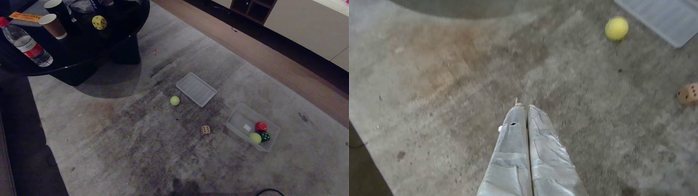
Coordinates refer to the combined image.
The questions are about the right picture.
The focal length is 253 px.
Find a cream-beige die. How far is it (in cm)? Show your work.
Pixel: (691, 94)
Endpoints: (687, 84), (696, 104)
Size in the image = sqrt((696 - 687)**2 + (104 - 84)**2) = 22 px
Physical size ~ 5.7 cm
Distance from the camera = focal length * physical size / size in the image = 253 * 5.7 / 22 = 65.6 cm
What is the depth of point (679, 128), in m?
0.68
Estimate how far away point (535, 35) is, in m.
0.79
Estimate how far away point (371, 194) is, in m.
0.66
